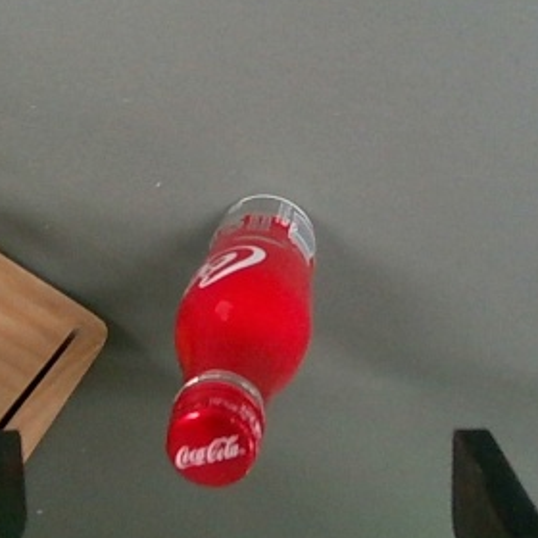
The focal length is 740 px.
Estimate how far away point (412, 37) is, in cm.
35.8
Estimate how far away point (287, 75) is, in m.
0.365
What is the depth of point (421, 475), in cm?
42.1
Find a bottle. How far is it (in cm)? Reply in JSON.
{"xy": [243, 314], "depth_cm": 26.4}
